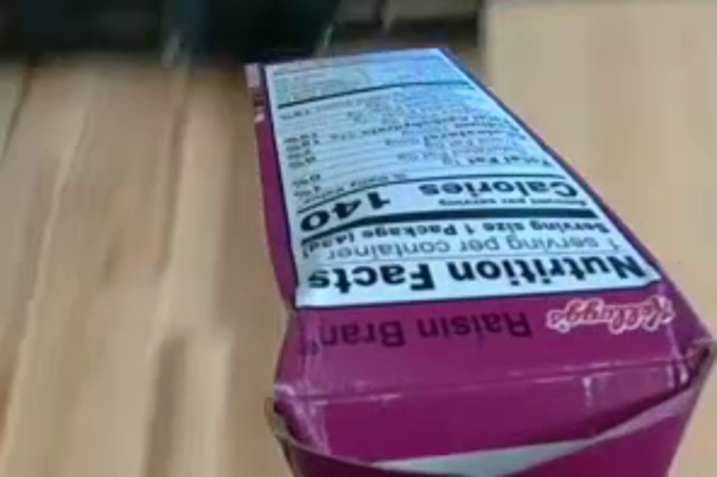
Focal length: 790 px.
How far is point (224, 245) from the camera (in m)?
0.502
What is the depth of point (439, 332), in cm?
6.5
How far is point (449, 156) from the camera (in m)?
0.091
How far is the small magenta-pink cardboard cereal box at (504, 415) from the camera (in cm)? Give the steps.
Actual span ≈ 3.3 cm
Edge pixels: (280, 433), (693, 401)
Apparent span = √((693 − 280)² + (433 − 401)²) = 414 px
Depth = focal length × actual span ÷ apparent span = 790 × 3.3 ÷ 414 = 6.3 cm
